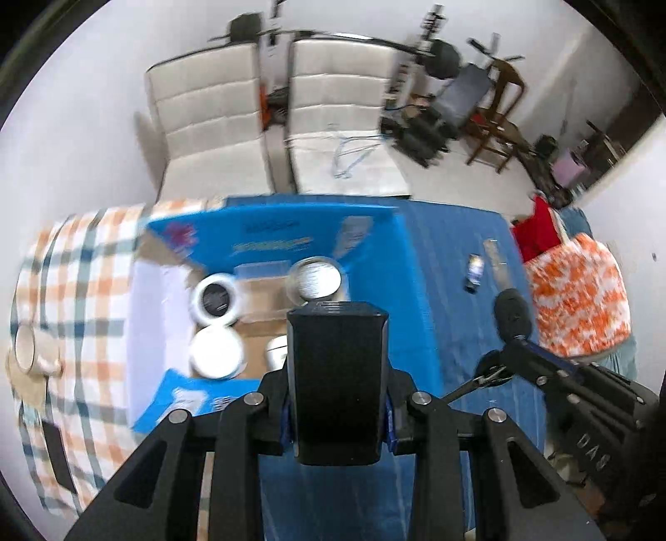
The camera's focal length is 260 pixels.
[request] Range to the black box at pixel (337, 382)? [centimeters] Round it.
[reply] The camera is 7 cm from the black box at pixel (337, 382).
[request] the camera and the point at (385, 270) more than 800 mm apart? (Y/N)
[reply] N
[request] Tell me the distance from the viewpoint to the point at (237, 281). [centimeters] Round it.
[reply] That's 36 cm.
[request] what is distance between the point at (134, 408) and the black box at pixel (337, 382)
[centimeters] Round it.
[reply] ~28 cm
